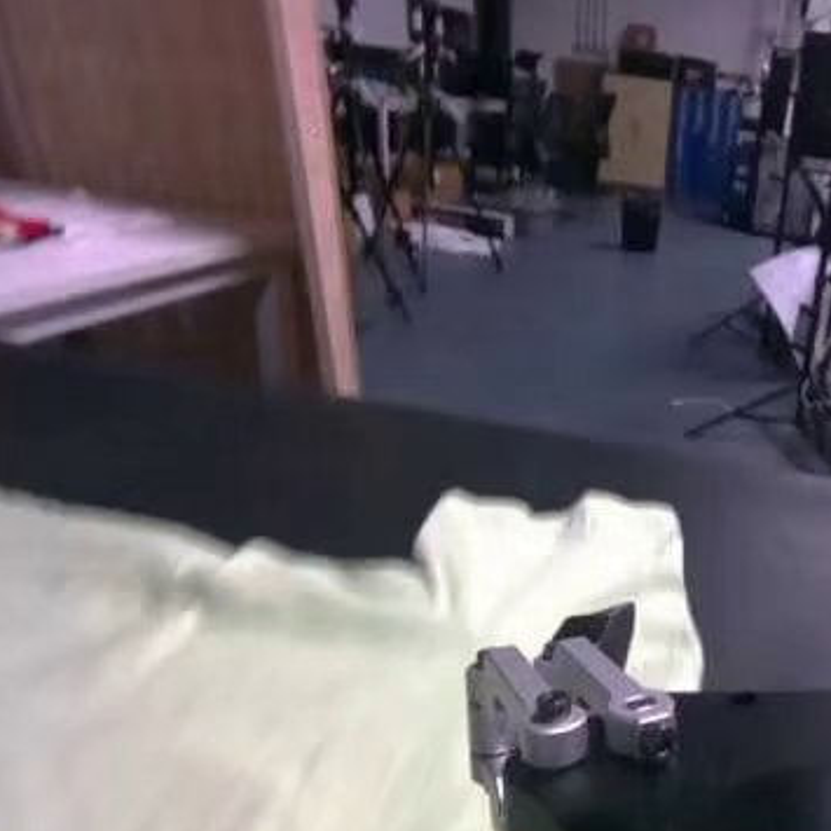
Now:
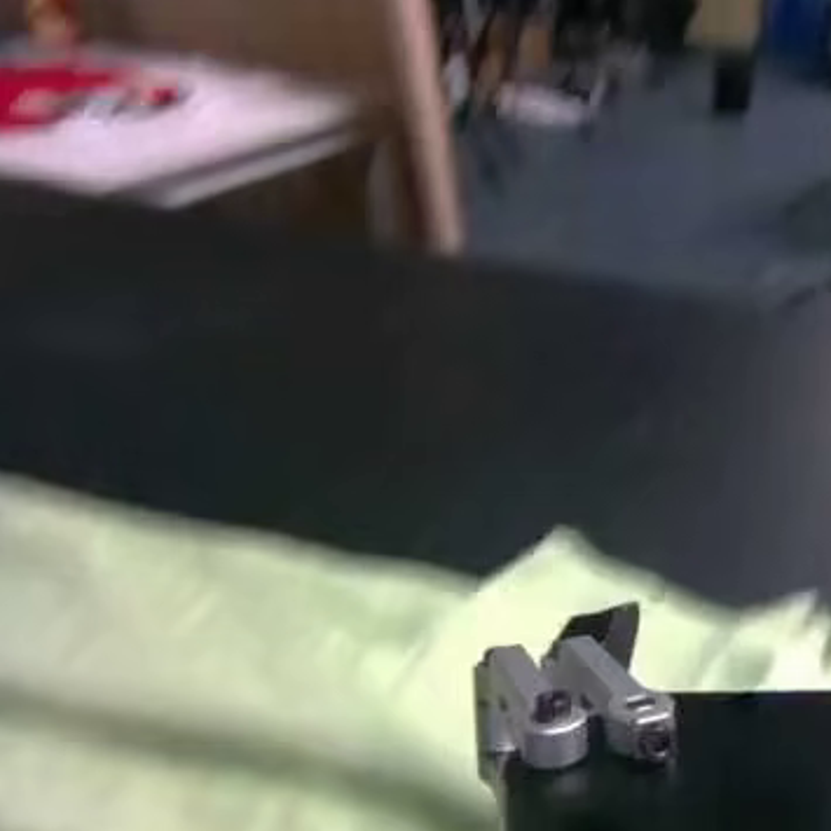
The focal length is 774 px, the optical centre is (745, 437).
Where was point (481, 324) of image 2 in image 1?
[355, 466]
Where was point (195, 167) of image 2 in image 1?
[58, 302]
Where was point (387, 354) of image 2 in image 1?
[248, 501]
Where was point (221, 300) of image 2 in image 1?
[63, 444]
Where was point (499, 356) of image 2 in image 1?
[372, 501]
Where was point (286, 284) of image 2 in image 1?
[144, 426]
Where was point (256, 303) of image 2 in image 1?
[105, 447]
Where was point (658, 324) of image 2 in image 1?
[544, 464]
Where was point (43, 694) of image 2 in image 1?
out of view
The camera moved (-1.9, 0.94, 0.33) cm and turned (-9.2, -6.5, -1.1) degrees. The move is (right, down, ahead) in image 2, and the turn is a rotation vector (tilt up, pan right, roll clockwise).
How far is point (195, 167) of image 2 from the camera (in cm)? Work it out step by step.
In image 1: (58, 302)
Lens distortion: too large to triangulate
Depth by eye ≈ 88.6 cm
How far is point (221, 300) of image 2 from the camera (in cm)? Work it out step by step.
In image 1: (63, 444)
Lens distortion: too large to triangulate
Depth by eye ≈ 57.7 cm
